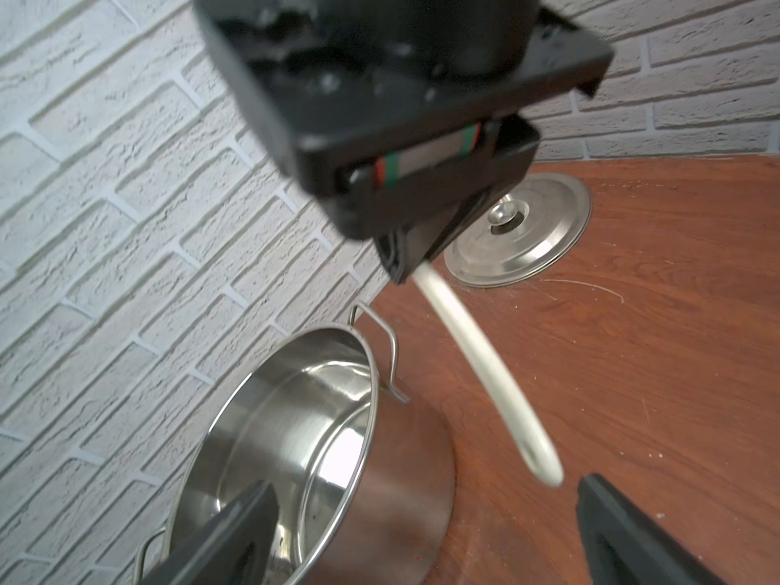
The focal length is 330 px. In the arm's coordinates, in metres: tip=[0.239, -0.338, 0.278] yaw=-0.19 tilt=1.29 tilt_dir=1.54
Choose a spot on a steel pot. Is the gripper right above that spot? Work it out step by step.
Steel pot: pixel (337, 533)
Where the gripper would land: below the image
Offset right in the image ≈ -0.134 m
Offset up in the image ≈ 0.022 m
Image right, in the arm's axes = (cos(yaw), sin(yaw)) = (cos(-0.19), sin(-0.19)) = (0.982, -0.189)
Image up, in the arm's axes = (-sin(yaw), cos(yaw)) = (0.189, 0.982)
Move = offset right × image right + offset up × image up = -0.134 × (0.982, -0.189) + 0.022 × (0.189, 0.982) = (-0.127, 0.047) m
Goal = tip + move = (0.239, -0.338) + (-0.127, 0.047) = (0.112, -0.291) m
Length of the move = √((-0.127)² + 0.047²) = 0.135 m
Lined up (within 0.02 m)? 0.135 ≥ 0.02, so no
